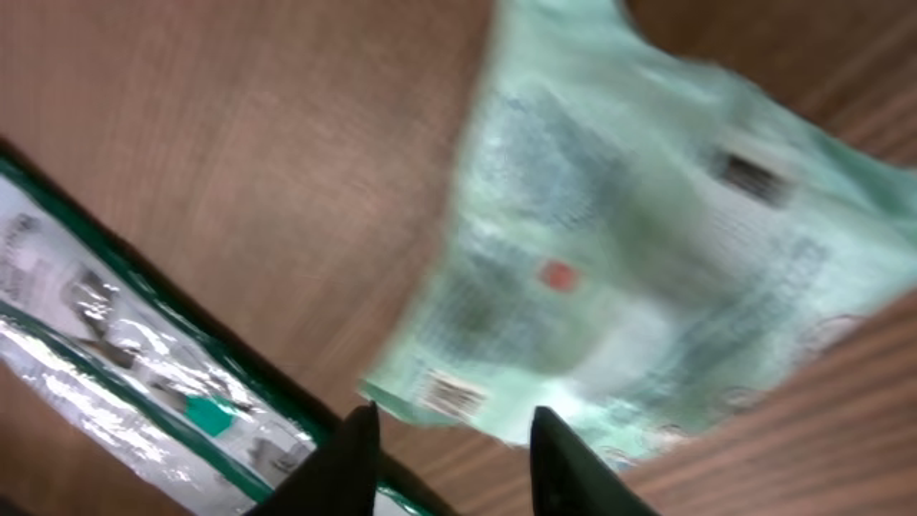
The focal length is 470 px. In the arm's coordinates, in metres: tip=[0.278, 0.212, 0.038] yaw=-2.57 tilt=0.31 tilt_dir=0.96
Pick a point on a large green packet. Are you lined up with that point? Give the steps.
Large green packet: pixel (164, 393)
Where the gripper would land: (477, 362)
Error right in the image ≈ -0.145 m
Error up in the image ≈ -0.077 m
Image right, in the arm's axes = (cos(yaw), sin(yaw)) = (cos(-2.57), sin(-2.57)) = (-0.841, -0.541)
Image up, in the arm's axes = (-sin(yaw), cos(yaw)) = (0.541, -0.841)
Move = error right * image right + error up * image up = -0.145 * (-0.841, -0.541) + (-0.077) * (0.541, -0.841) = (0.080, 0.143) m
Target = tip + move = (0.278, 0.212) + (0.080, 0.143) = (0.358, 0.355) m
Length of the move = sqrt(0.080^2 + 0.143^2) = 0.164 m
Lined up (within 0.02 m)? 0.164 >= 0.02, so no
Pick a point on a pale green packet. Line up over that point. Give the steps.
Pale green packet: pixel (682, 238)
Where the gripper would land: (477, 362)
Error right in the image ≈ 0.038 m
Error up in the image ≈ 0.035 m
Image right, in the arm's axes = (cos(yaw), sin(yaw)) = (cos(-2.57), sin(-2.57)) = (-0.841, -0.541)
Image up, in the arm's axes = (-sin(yaw), cos(yaw)) = (0.541, -0.841)
Move = error right * image right + error up * image up = 0.038 * (-0.841, -0.541) + 0.035 * (0.541, -0.841) = (-0.013, -0.050) m
Target = tip + move = (0.278, 0.212) + (-0.013, -0.050) = (0.265, 0.162) m
Length of the move = sqrt((-0.013)^2 + (-0.050)^2) = 0.052 m
Lined up already (within 0.02 m)? 0.052 >= 0.02, so no
